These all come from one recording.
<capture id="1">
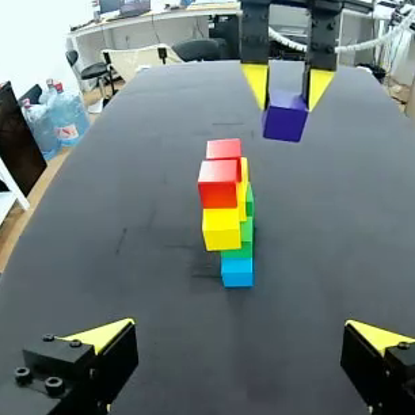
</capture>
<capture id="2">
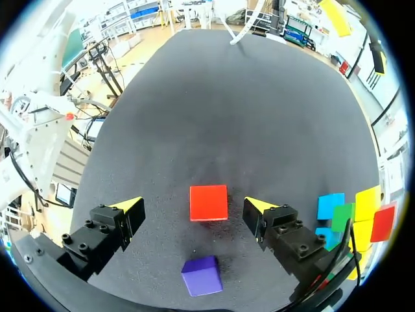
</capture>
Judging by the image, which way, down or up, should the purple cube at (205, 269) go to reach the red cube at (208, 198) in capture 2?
up
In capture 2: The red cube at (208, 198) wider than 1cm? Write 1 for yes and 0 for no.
1
